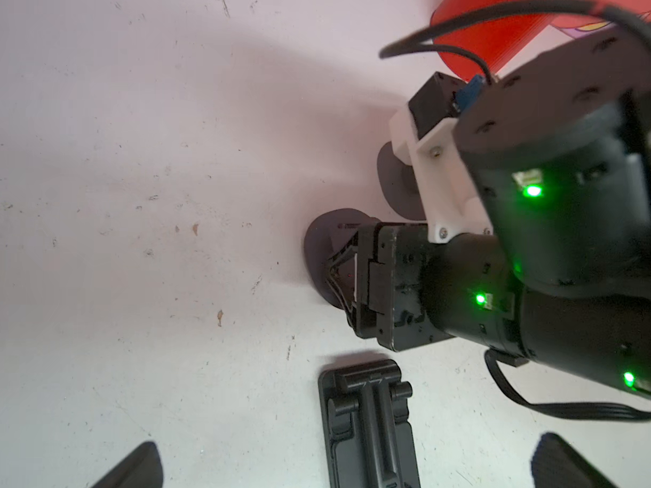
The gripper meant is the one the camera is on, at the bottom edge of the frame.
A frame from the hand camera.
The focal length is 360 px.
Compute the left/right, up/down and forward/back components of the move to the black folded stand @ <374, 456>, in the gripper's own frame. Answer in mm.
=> right by 28 mm, down by 143 mm and forward by 106 mm
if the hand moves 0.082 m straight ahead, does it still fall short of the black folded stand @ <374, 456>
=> yes
